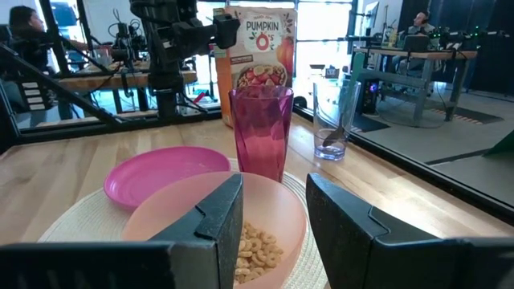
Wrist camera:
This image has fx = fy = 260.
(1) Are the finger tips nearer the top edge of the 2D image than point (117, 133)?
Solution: no
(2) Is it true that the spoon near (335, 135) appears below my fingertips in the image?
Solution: no
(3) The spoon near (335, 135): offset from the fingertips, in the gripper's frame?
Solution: right by 13.6 centimeters / down by 9.9 centimeters / forward by 36.6 centimeters
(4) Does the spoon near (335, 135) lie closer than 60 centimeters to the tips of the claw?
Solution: yes
